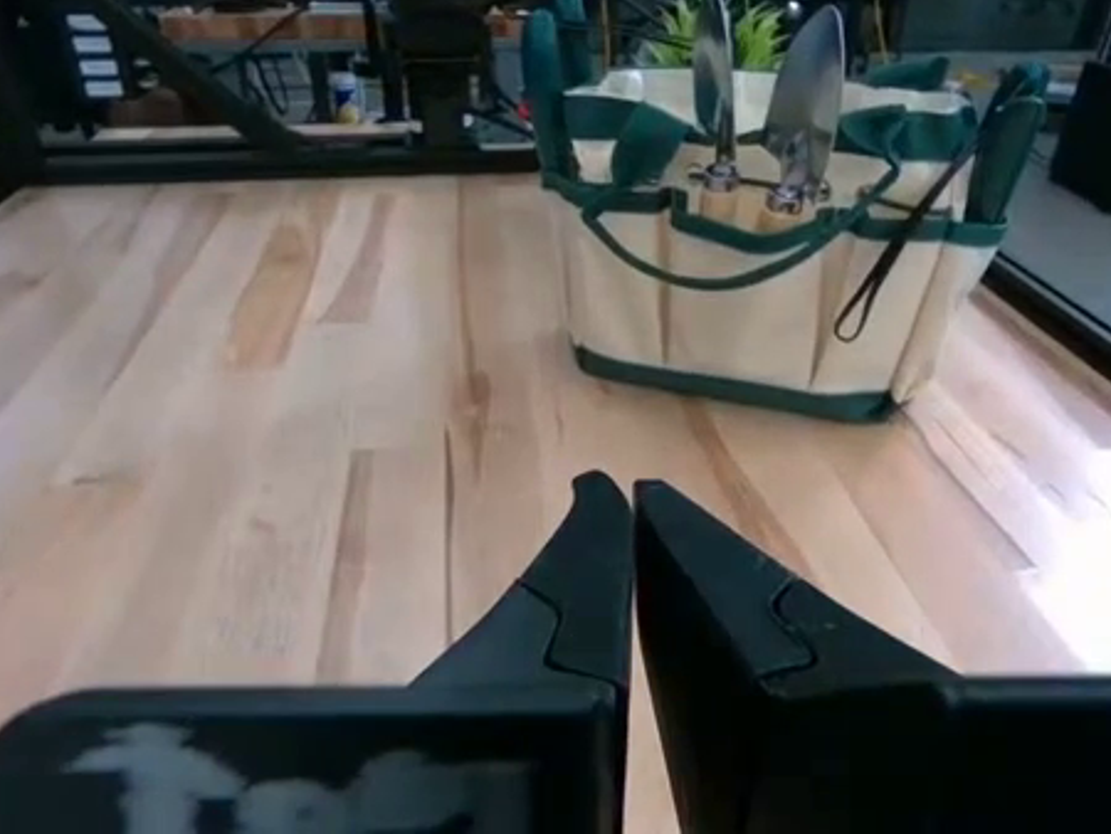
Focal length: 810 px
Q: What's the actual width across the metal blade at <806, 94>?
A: Somewhere near 26 mm.
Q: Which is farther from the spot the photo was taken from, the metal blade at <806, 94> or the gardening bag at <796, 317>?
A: That's the gardening bag.
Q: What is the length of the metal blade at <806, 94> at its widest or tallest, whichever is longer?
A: 77 mm.
